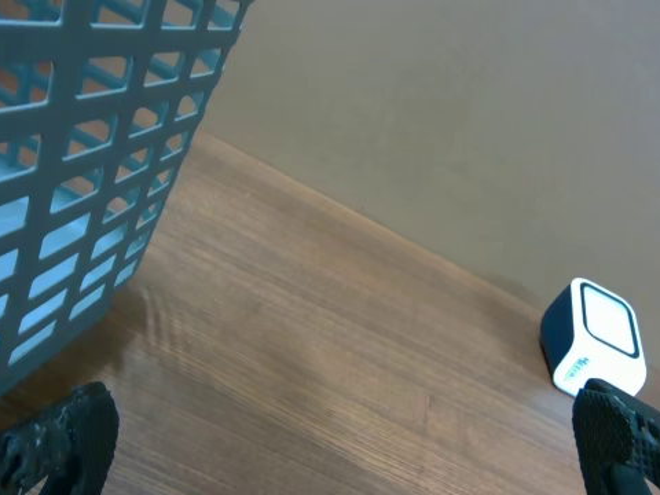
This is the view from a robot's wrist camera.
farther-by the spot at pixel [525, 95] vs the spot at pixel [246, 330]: 16.8 centimeters
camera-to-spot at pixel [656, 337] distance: 60.4 centimeters
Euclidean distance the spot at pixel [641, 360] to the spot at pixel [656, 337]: 18.9 centimeters
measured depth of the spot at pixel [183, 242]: 41.0 centimeters
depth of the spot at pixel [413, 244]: 61.7 centimeters
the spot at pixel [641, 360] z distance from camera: 46.2 centimeters
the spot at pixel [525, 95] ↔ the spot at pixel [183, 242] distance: 42.2 centimeters
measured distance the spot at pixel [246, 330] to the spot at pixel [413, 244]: 32.7 centimeters
